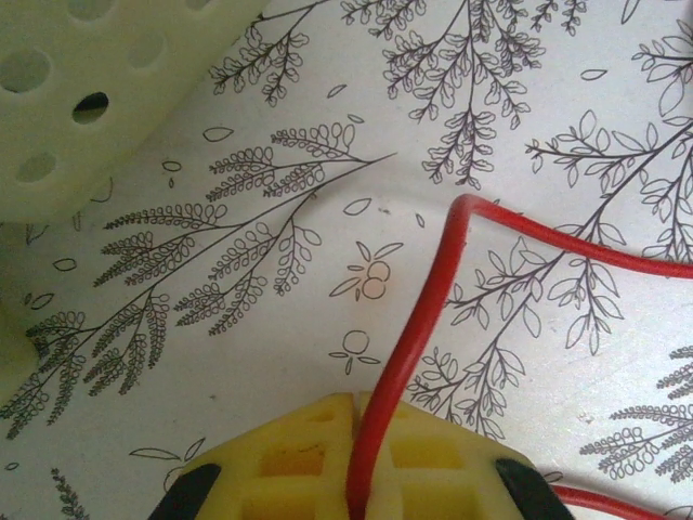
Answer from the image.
- What's the camera's distance to the point at (433,488)?
a. 3.3cm b. 5.8cm
- b. 5.8cm
- Work out whether the point at (427,236) or the point at (467,436) is the more distant one.
a. the point at (467,436) b. the point at (427,236)
- b. the point at (427,236)
- What's the depth of the point at (415,268) in this frame?
a. 9.6cm b. 18.8cm c. 73.0cm d. 37.1cm
- a. 9.6cm
- How far does the point at (444,372) lie from the point of view of this shot?
a. 15.6cm b. 9.5cm
- b. 9.5cm
